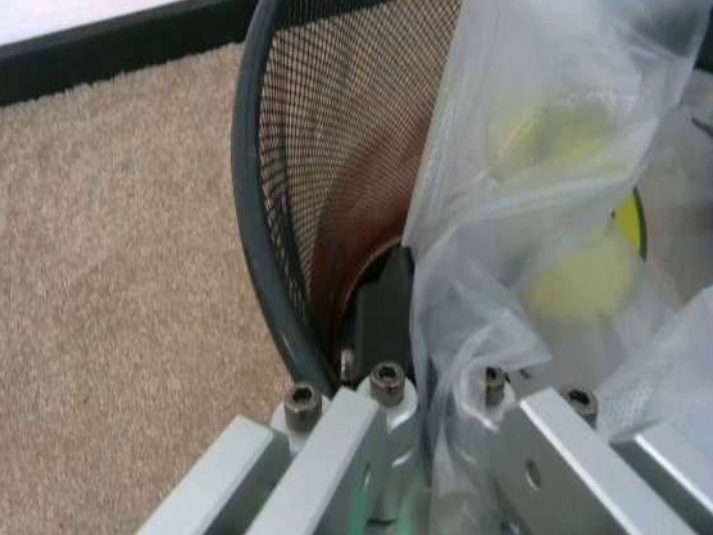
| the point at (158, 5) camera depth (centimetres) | 42.4 |
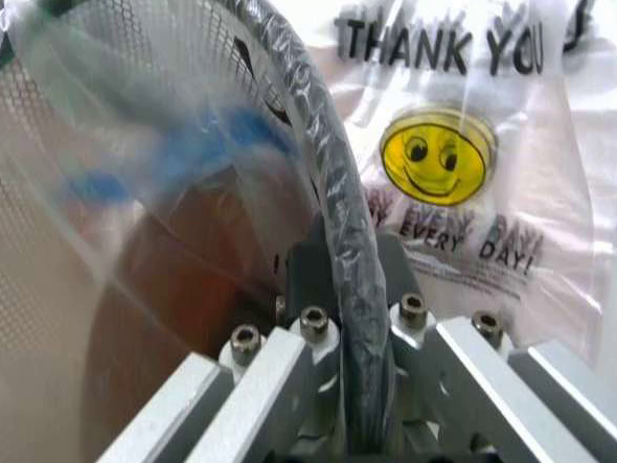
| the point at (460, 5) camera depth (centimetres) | 33.0 |
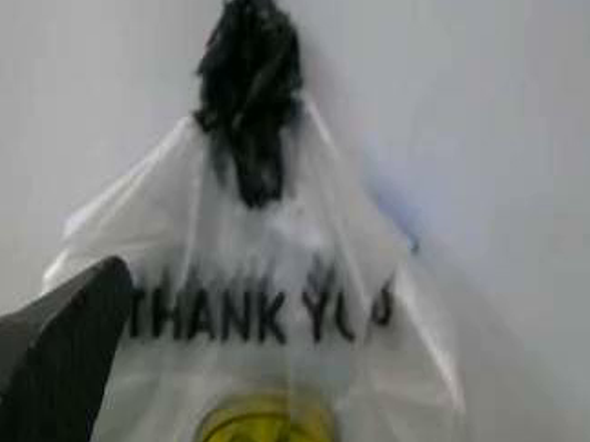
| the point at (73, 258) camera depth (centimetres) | 45.3 |
